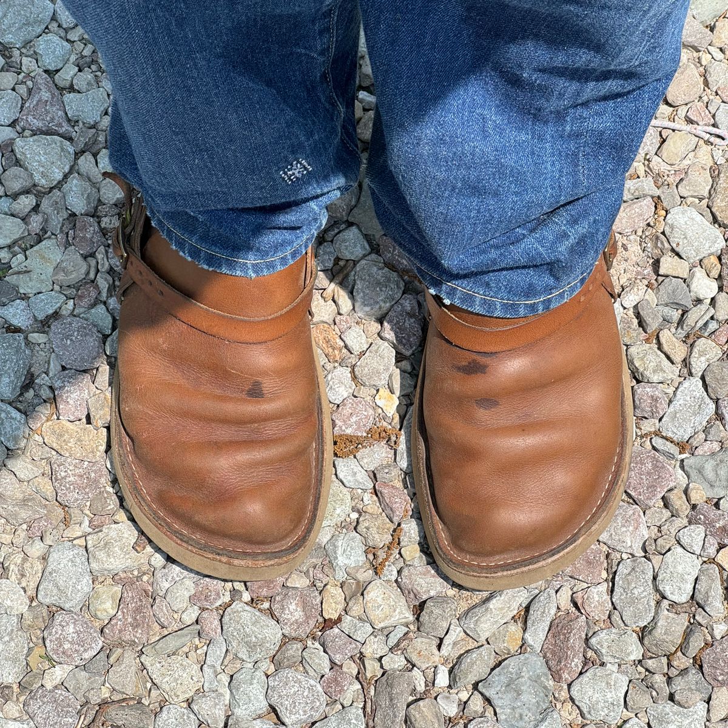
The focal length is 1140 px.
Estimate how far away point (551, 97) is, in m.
0.482
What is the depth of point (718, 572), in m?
0.644
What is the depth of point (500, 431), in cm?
61.7
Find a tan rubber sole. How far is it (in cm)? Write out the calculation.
Pixel: (229, 564)
Endpoints: (141, 527), (329, 488)
Span in pixels = √((329 - 141)² + (527 - 488)²) = 192 px
Actual span ≈ 10.5 cm
Depth = focal length × actual span / span in pixels = 1140 × 10.5 / 192 = 62.3 cm
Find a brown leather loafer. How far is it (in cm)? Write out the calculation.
Pixel: (219, 408)
Endpoints: (120, 178), (257, 577)
Span in pixels = √((257 - 120)² + (577 - 178)²) = 422 px
Actual span ≈ 22.7 cm
Depth = focal length × actual span / span in pixels = 1140 × 22.7 / 422 = 61.3 cm
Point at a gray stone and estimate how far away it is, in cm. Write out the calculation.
Pixel: (634, 592)
Endpoints: (633, 558), (636, 626)
Span in pixels = √((636 - 633)² + (626 - 558)²) = 68 px
Actual span ≈ 3.8 cm
Depth = focal length × actual span / span in pixels = 1140 × 3.8 / 68 = 63.7 cm
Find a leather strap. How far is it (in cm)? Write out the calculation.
Pixel: (187, 303)
Endpoints: (113, 239), (286, 332)
Span in pixels = √((286 - 113)² + (332 - 239)²) = 196 px
Actual span ≈ 10.4 cm
Depth = focal length × actual span / span in pixels = 1140 × 10.4 / 196 = 60.5 cm
